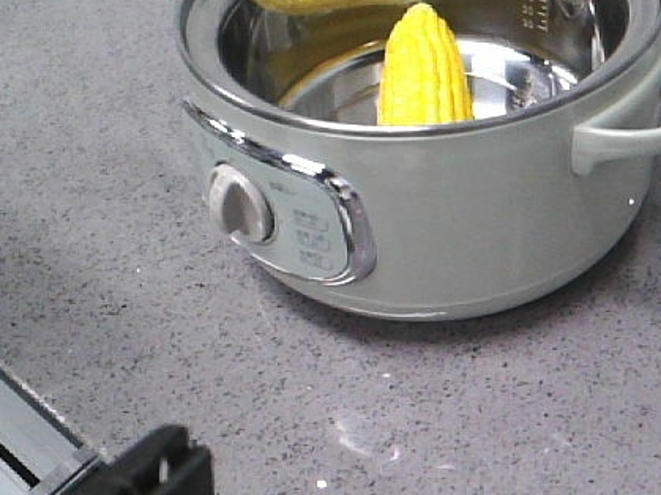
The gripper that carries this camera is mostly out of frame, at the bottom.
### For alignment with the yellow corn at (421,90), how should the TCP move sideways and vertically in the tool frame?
Slide 13mm left and 14mm up.

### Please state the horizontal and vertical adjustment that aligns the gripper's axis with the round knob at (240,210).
The gripper should go 95mm left and 32mm down.

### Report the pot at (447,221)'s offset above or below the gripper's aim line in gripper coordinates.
It's 30mm down.

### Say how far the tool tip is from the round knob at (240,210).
About 263mm straight-line.

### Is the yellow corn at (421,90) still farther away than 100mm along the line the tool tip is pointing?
yes

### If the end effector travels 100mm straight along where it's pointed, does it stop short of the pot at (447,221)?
yes

